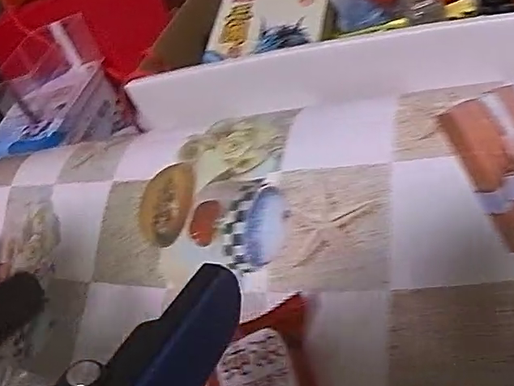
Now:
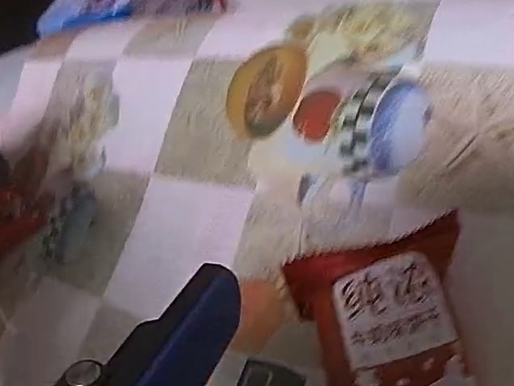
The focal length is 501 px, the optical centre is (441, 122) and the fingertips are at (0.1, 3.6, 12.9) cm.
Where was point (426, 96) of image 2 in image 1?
[284, 199]
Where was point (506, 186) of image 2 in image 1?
[347, 267]
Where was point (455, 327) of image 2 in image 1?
[300, 380]
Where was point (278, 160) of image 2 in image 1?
[180, 262]
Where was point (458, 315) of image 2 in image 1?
[310, 372]
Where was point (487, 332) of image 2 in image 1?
[335, 384]
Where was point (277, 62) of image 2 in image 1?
[173, 182]
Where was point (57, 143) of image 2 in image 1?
[16, 260]
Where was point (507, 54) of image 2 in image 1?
[347, 155]
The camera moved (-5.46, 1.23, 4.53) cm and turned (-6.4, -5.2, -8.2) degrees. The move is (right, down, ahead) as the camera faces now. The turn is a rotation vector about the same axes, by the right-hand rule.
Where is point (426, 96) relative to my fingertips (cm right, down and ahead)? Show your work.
Same point in image 1: (284, 199)
Lens distortion: too large to triangulate
Depth by eye ≈ 21.2 cm
Right of the camera = (x − centre x) × depth / focal length = (426 − 441) × 21.2 / 501 = -0.6 cm
Down from the camera = (y − centre y) × depth / focal length = (96 − 122) × 21.2 / 501 = -1.1 cm
Offset = (right, down, depth) − fingertips = (-0.6, -1.1, 21.2) − (0.1, 3.6, 12.9) = (-0.7, -4.7, 8.3) cm
Would closing now pinch that exact spot? no
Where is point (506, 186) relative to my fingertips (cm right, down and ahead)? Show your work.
Same point in image 1: (347, 267)
Lens distortion: small
Without the rotation = (347, 267) rotated by (6.4, 5.2, 8.2) degrees = (380, 196)
Shift in x = 380 − 506 = -126 px
Pixels from centre = 380 − 441 = -61 px
Depth = (focal length × move right − pixels from centre × move ahead) / shift = (501 × (-5.46) − (-61) × 4.53) / (-126) = (-2735.46 − (-276.33)) / (-126) = -2459.13 / (-126) = 19.5 cm
Right of the camera = (x − centre x) × depth / focal length = (506 − 441) × 19.5 / 501 = 2.5 cm
Down from the camera = (y − centre y) × depth / focal length = (186 − 122) × 19.5 / 501 = 2.5 cm
Offset = (right, down, depth) − fingertips = (2.5, 2.5, 19.5) − (0.1, 3.6, 12.9) = (2.4, -1.1, 6.6) cm
Would closing now pinch that exact spot? no
